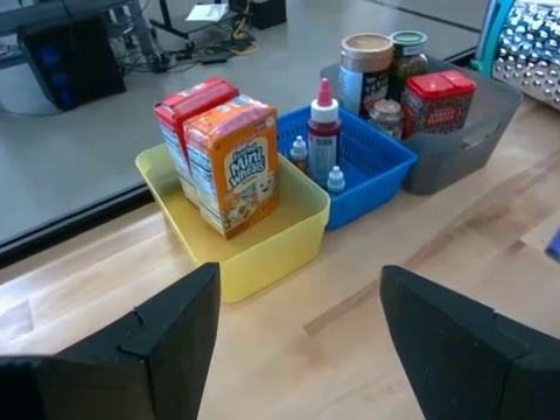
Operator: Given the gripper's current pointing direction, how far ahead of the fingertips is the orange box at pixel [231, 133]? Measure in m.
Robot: That'd be 0.217 meters.
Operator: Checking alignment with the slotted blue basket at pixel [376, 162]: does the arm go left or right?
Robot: From what I can see, right.
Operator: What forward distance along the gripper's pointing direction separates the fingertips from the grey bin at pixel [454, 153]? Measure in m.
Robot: The grey bin at pixel [454, 153]: 0.272 meters.
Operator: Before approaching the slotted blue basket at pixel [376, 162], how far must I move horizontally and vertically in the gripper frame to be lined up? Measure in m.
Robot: To center the slotted blue basket at pixel [376, 162] on the tool axis, the gripper moves 0.108 meters right and 0.034 meters down.
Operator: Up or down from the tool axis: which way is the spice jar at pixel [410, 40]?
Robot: For pointing at the spice jar at pixel [410, 40], the required vertical shift in the gripper frame is up.
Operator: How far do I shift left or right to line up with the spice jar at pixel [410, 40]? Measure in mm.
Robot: Roughly 154 millimeters right for the spice jar at pixel [410, 40].
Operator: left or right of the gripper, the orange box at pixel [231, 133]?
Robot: Easy: left.
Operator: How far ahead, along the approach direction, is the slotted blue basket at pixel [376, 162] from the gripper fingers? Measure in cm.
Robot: About 31.2 centimeters, forward only.
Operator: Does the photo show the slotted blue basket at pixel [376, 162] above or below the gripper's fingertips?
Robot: The slotted blue basket at pixel [376, 162] appears above the gripper's fingertips in the photo.
